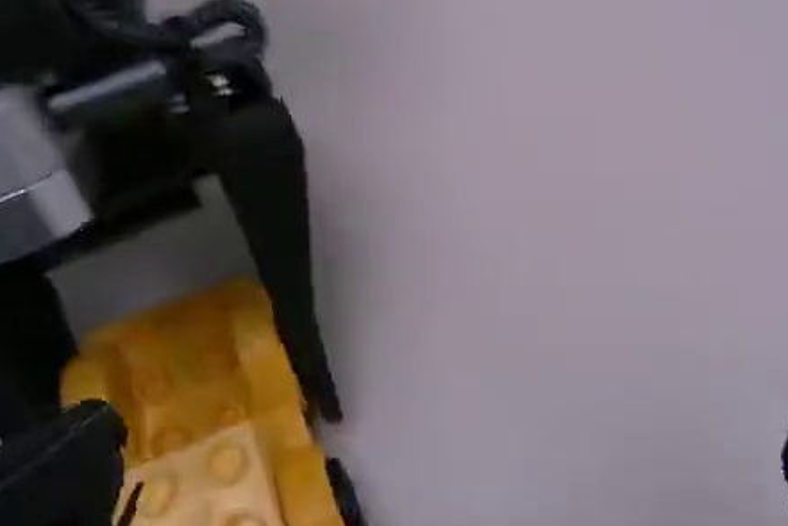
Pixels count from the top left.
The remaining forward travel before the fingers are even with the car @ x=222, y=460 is 4.8 cm.
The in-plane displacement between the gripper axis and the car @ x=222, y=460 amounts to 5.5 cm left and 5.8 cm down.
